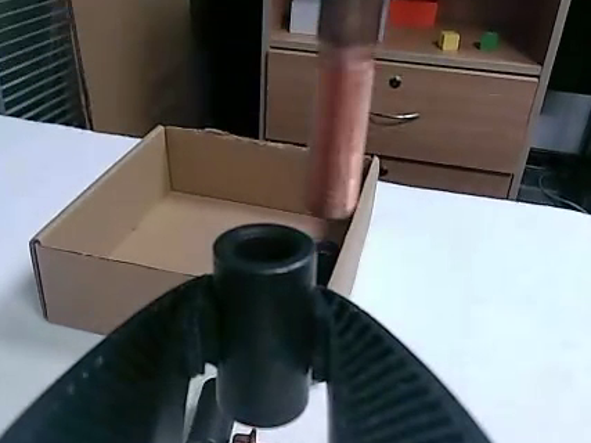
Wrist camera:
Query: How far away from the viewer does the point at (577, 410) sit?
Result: 28.8 cm
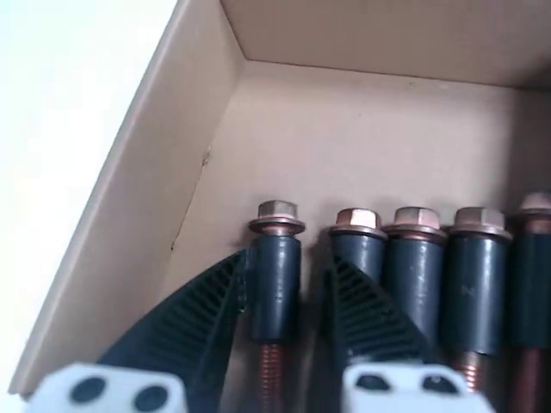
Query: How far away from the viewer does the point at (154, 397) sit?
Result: 7.4 cm
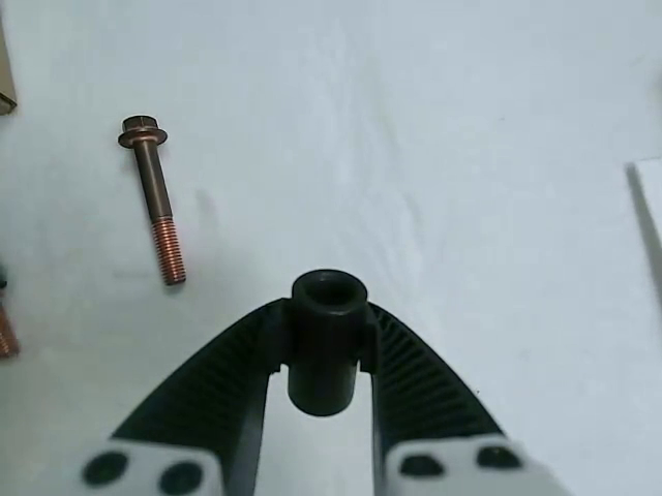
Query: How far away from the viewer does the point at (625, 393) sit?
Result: 18.8 cm
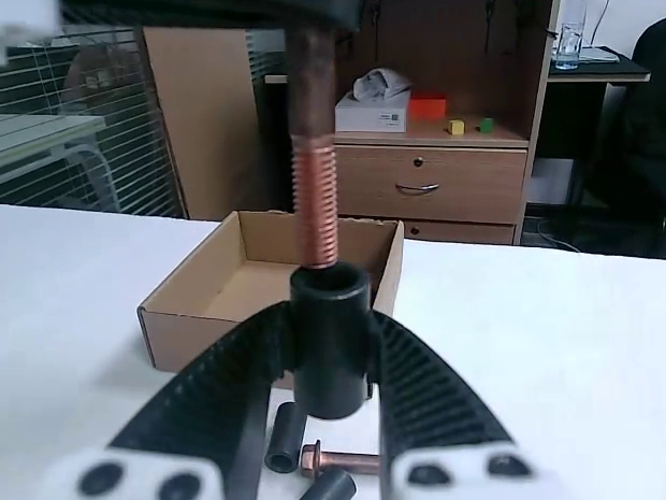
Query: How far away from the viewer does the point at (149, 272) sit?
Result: 42.9 cm
